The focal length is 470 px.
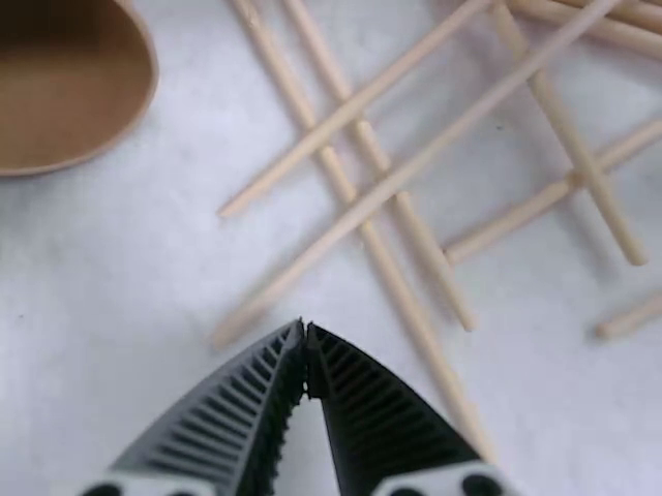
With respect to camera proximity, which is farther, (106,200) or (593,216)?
(106,200)

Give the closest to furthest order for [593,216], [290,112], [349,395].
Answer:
[349,395]
[593,216]
[290,112]

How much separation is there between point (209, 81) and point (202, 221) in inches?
1.97

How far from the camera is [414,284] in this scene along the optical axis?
13.8 cm

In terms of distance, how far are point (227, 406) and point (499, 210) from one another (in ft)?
0.31

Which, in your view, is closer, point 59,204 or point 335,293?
point 335,293

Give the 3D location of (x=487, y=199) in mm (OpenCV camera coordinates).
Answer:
(46, -15, 139)

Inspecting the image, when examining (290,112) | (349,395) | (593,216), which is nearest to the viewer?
(349,395)

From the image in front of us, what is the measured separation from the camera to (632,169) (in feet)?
0.44

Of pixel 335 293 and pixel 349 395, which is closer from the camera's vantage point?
pixel 349 395

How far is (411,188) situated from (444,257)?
0.02 metres

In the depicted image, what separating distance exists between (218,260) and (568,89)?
120 millimetres

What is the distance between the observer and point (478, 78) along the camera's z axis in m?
0.15

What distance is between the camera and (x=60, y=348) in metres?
0.15

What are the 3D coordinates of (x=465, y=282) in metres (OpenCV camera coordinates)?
(0.039, 0.010, 0.136)

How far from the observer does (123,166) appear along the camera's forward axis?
160 millimetres

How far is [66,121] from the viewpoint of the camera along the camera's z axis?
0.519 feet

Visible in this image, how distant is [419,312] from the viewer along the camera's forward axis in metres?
0.14

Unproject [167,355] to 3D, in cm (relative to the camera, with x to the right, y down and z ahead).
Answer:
(-5.1, 3.3, 14.5)

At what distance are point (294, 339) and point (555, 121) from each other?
0.10 metres

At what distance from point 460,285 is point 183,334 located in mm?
86

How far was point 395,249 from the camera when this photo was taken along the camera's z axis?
0.14 m

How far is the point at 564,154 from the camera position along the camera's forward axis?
5.44 inches
